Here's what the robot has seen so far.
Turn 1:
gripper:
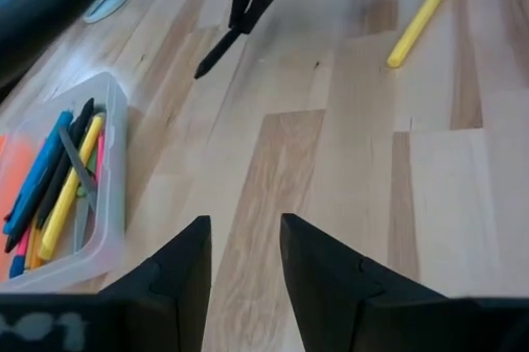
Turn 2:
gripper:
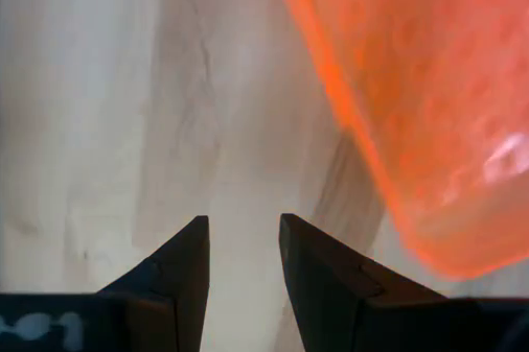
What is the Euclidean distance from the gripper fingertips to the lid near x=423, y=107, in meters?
The lid near x=423, y=107 is 0.108 m away.
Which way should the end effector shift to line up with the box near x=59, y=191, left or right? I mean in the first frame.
Pretty sure it's left.
